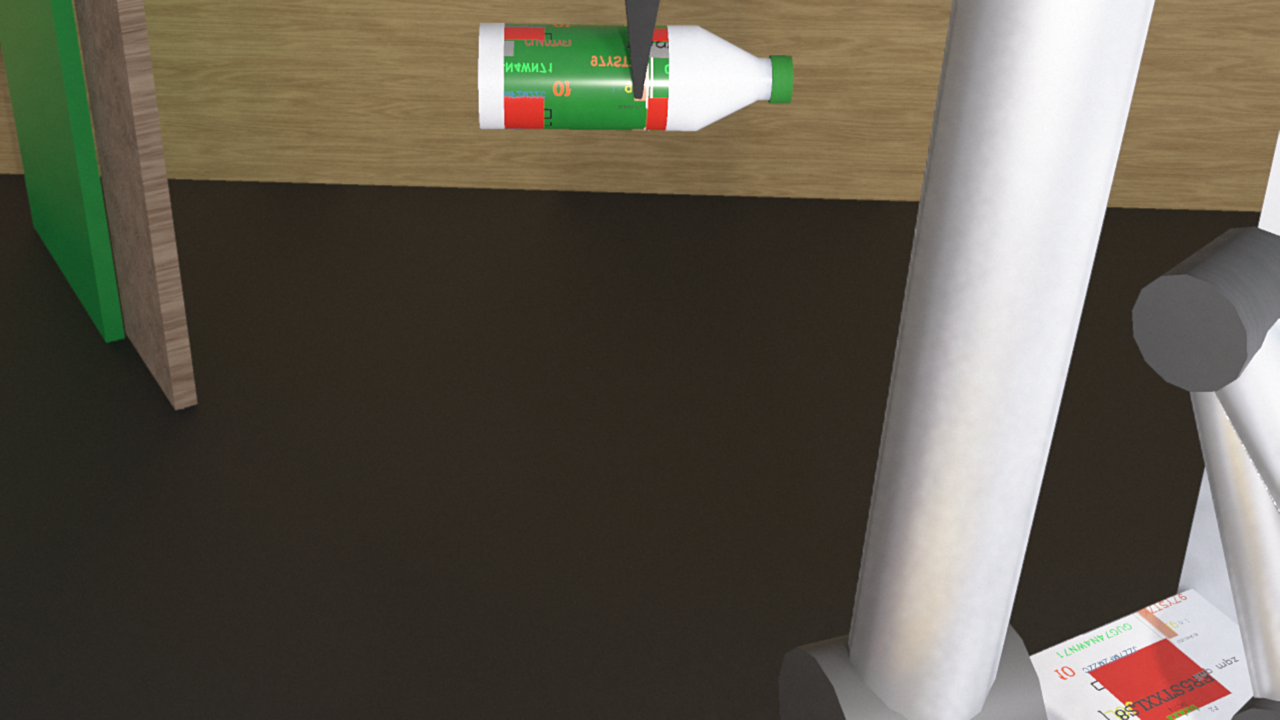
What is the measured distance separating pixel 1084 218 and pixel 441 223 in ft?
9.938

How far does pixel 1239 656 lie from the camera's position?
1.286m

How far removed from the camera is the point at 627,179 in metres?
3.807

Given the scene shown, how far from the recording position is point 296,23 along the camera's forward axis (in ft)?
11.966

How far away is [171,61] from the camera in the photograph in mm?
3700

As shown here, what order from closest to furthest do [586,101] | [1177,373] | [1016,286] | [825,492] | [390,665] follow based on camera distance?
1. [1016,286]
2. [1177,373]
3. [586,101]
4. [390,665]
5. [825,492]

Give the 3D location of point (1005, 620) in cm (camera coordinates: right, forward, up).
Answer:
(17.1, 88.2, -12.2)

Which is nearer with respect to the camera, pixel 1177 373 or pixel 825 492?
pixel 1177 373

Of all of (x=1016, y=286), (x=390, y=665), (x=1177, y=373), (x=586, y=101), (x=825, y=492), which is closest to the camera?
(x=1016, y=286)

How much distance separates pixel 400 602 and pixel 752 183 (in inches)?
55.16

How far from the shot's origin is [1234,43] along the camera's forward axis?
3.605 metres

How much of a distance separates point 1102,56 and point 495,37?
53.6 centimetres

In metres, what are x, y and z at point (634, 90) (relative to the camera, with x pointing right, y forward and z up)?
(-0.003, 1.140, 0.163)

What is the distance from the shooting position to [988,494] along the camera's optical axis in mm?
810

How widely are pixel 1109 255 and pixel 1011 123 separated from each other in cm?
303.7

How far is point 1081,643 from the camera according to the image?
1295 mm

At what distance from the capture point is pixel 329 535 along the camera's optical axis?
2869 mm

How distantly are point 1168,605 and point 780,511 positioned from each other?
1.616 meters

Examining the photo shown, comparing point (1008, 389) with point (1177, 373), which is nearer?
point (1008, 389)

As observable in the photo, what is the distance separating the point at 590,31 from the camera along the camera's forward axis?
115.3 cm

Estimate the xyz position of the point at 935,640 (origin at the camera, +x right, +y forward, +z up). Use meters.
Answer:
(0.136, 0.864, -0.129)

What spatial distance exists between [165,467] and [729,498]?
2.958 feet

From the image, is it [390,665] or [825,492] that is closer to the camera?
[390,665]
